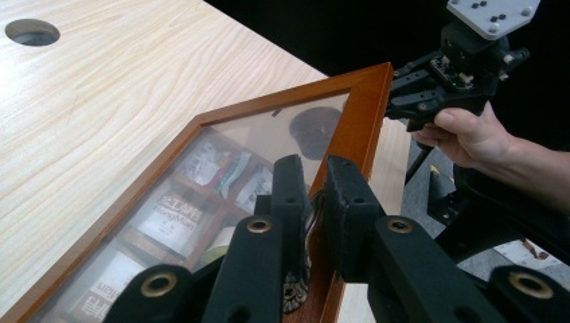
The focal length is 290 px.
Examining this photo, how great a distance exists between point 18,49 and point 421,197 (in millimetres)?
1526

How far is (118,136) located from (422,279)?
335mm

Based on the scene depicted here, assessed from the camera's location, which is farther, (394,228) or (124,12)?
(124,12)

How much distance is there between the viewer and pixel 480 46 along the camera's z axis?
228mm

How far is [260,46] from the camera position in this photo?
50.2 cm

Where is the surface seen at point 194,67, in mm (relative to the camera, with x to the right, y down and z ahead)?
(-129, -133, 414)

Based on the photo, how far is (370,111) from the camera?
0.556 ft

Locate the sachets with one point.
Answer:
(174, 214)

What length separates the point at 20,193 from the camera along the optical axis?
0.829 ft

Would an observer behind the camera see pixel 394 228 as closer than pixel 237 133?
Yes

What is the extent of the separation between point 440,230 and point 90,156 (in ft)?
4.846

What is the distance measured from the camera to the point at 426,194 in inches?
58.20

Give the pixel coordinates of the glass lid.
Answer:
(222, 182)

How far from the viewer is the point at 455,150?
33.0cm

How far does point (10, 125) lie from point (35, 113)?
0.077 ft

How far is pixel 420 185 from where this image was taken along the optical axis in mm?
1503

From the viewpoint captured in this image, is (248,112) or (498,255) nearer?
(248,112)

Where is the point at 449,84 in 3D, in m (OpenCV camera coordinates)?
(0.147, -0.070, 0.260)

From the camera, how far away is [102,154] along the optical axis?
0.298 meters
